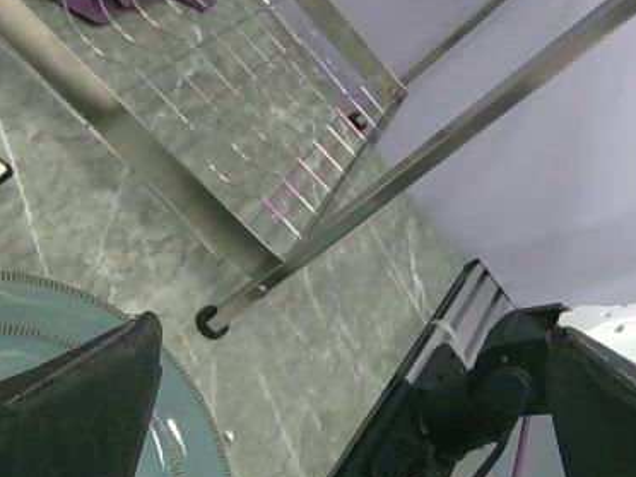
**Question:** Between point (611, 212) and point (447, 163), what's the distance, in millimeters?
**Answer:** 193 mm.

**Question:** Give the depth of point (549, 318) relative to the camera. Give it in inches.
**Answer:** 19.6 in.

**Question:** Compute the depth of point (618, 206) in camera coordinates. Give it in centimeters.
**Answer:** 71.5 cm.

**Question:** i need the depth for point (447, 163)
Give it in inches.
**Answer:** 30.4 in.

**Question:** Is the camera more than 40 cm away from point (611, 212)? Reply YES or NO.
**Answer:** YES.

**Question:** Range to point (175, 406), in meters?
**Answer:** 0.380 m.

